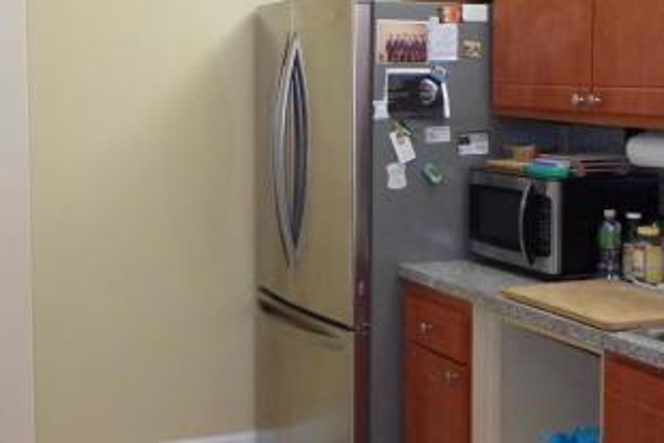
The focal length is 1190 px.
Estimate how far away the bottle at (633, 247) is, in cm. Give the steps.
Opposite edges: (633, 212), (633, 282)
True size ~ 20.7 cm
Apparent size = 282 - 212 = 70 px
Depth = focal length * true size / apparent size = 1190 * 20.7 / 70 = 351.9 cm
